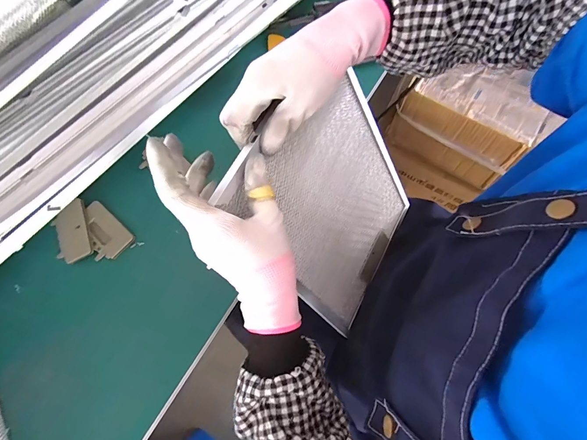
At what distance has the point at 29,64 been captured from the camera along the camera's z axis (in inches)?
17.86

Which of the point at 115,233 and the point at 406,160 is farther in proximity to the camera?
the point at 406,160

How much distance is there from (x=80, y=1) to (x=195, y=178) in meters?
0.376

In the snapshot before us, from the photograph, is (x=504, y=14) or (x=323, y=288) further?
(x=323, y=288)

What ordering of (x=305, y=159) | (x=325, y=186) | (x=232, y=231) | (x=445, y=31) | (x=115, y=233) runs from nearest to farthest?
(x=232, y=231) < (x=445, y=31) < (x=305, y=159) < (x=325, y=186) < (x=115, y=233)

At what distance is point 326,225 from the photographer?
1.378 ft

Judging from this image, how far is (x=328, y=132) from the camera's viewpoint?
0.397 m

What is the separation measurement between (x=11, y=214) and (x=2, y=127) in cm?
11.5

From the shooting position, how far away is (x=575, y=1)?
262 millimetres

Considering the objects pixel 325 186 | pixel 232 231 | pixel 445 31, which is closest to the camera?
pixel 232 231

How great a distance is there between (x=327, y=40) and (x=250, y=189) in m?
0.136

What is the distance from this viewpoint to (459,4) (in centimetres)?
27.8

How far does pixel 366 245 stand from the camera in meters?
0.511

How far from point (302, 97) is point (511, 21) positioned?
19.3cm

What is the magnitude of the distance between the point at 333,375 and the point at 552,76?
0.455 metres

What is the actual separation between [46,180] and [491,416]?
1.753ft

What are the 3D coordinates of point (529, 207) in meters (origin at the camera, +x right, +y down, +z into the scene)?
(0.173, -0.009, 0.240)

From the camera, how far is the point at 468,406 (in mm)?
205

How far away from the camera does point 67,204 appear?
0.477 metres

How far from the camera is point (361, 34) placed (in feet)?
0.904

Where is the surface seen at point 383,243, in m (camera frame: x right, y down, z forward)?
(0.149, 0.038, 0.544)

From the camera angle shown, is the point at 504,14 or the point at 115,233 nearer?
the point at 504,14

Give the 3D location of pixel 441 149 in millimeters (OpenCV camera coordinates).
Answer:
(319, -152, 710)
